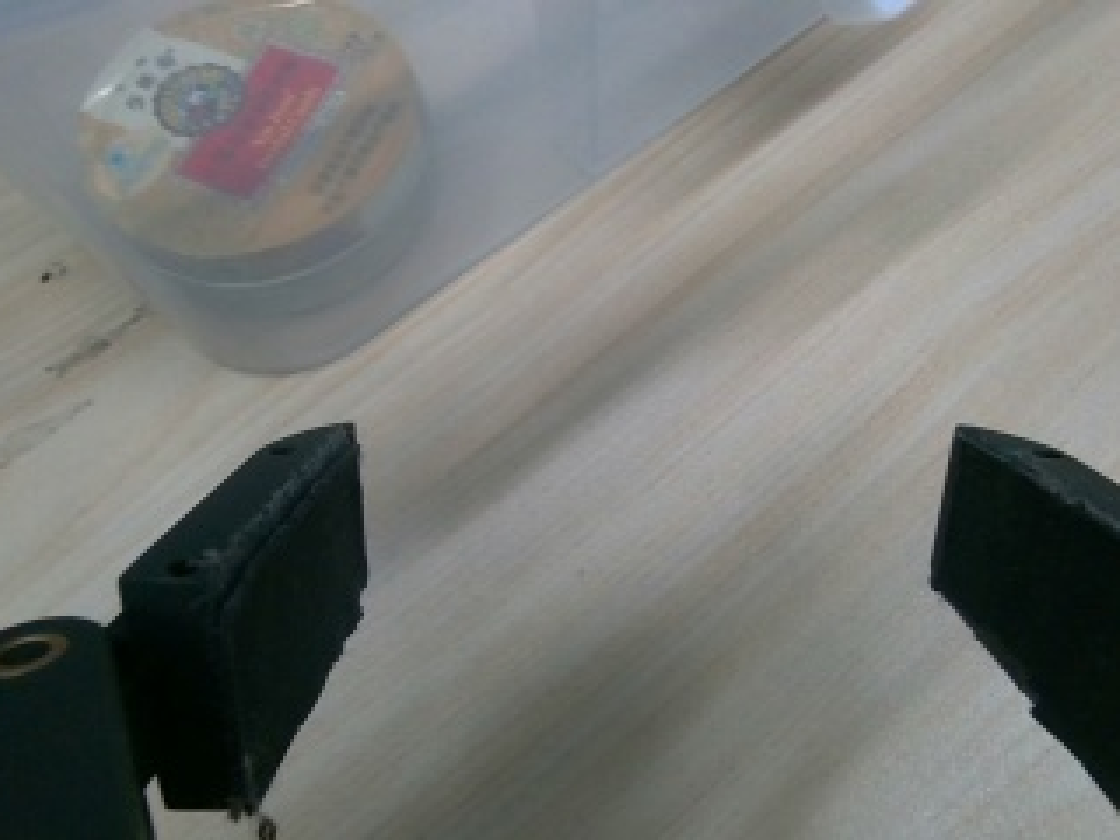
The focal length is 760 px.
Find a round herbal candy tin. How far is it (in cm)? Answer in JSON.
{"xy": [253, 113], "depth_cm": 15.5}
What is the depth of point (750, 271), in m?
0.169
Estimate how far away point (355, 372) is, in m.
0.162
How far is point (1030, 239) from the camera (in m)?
0.171
